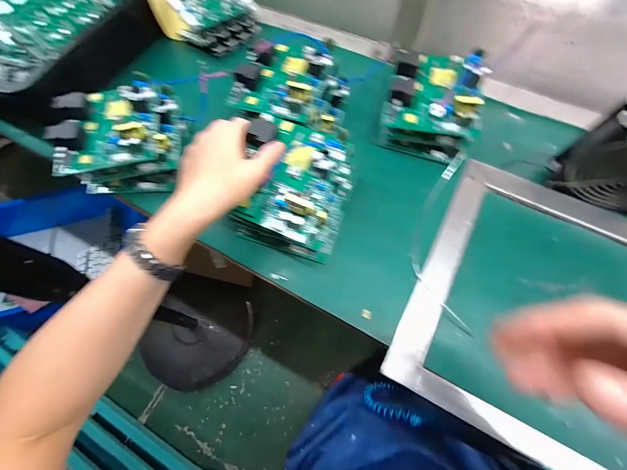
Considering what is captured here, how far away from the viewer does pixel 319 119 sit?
39.4 cm

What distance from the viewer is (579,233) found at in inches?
13.93

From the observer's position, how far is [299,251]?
34.2 centimetres

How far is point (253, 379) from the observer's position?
0.99 m

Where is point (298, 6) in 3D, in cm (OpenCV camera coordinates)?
(-5.5, -83.7, 107.2)

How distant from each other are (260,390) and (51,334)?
2.840ft

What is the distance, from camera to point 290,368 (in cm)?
104.8

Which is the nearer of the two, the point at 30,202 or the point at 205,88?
the point at 205,88

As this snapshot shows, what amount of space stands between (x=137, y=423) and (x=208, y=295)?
440 mm

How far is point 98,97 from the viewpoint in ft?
1.28

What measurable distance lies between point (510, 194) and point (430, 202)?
10.4cm

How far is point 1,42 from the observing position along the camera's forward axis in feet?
1.37

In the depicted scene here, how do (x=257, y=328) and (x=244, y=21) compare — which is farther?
(x=257, y=328)

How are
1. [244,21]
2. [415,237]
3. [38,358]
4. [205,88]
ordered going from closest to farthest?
[38,358]
[415,237]
[205,88]
[244,21]

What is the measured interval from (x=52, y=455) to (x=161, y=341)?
884 millimetres

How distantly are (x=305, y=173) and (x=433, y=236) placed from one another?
0.551ft

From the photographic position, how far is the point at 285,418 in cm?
95.4

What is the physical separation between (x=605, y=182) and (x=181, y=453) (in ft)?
3.87

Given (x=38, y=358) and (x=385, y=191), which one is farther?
(x=385, y=191)

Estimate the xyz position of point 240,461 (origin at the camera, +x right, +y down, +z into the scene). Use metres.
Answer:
(-0.224, 0.699, 0.904)

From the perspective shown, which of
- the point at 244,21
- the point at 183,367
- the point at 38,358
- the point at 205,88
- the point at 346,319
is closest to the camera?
the point at 38,358

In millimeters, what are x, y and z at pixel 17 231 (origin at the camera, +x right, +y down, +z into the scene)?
(-1209, -14, 1201)

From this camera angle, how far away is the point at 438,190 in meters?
0.37
